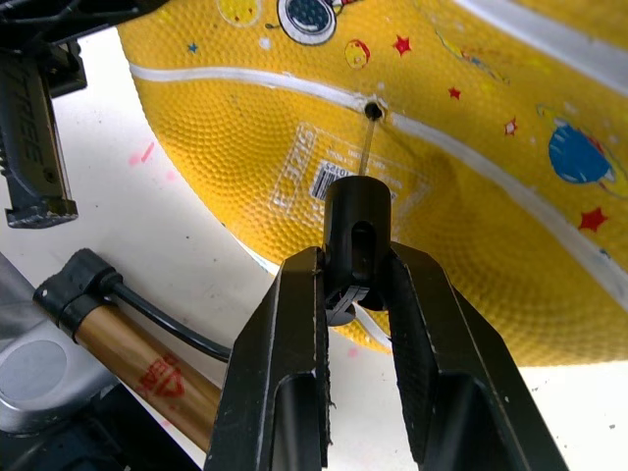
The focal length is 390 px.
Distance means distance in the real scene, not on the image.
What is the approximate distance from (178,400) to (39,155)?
16.9 centimetres

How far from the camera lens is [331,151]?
13.2 centimetres

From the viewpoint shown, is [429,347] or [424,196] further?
[424,196]

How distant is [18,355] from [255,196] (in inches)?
9.64

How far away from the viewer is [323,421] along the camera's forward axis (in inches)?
2.57

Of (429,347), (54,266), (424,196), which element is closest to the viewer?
(429,347)

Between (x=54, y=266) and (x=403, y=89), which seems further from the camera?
(x=54, y=266)

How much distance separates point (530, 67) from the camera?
66mm

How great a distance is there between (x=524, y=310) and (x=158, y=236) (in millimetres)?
215

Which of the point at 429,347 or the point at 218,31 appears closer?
the point at 429,347

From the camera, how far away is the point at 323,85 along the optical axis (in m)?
0.124

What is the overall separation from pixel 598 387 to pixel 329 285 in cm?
16.5

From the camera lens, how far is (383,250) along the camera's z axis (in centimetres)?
9.3

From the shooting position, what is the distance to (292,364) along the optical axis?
0.204 ft

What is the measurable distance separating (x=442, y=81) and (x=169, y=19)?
0.081 m

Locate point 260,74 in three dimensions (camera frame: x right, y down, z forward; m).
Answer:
(-0.017, -0.051, 0.126)

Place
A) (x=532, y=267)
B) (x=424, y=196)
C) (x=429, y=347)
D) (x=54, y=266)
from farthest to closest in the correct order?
1. (x=54, y=266)
2. (x=424, y=196)
3. (x=532, y=267)
4. (x=429, y=347)

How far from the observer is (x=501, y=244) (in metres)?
0.098

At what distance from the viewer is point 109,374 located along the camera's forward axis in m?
0.262

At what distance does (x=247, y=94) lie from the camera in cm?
13.1

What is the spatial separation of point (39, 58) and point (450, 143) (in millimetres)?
116

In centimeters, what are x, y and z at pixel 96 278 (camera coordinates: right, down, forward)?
(-13.6, 3.0, 24.1)

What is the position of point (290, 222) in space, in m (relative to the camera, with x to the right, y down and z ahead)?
(-0.008, -0.003, 0.137)
